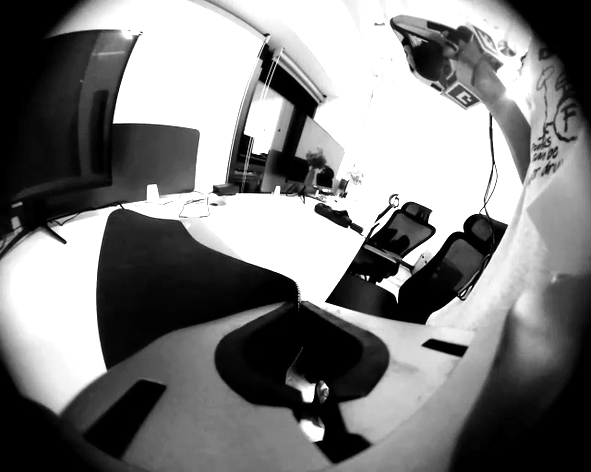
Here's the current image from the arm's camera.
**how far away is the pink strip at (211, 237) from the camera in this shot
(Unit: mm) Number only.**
301

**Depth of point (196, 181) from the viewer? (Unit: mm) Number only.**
636

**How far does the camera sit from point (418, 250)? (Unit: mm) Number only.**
2279

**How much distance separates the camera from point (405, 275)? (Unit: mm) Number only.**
2188

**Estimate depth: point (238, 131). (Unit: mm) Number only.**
701

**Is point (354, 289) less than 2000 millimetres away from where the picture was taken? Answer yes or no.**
Yes

